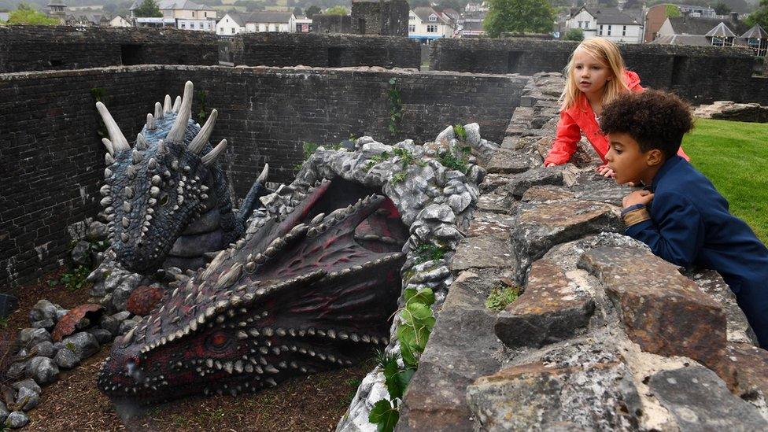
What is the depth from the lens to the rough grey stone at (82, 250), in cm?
954.7
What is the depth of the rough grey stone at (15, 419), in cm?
512.9
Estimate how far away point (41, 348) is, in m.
6.234
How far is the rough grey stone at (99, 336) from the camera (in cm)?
661.7
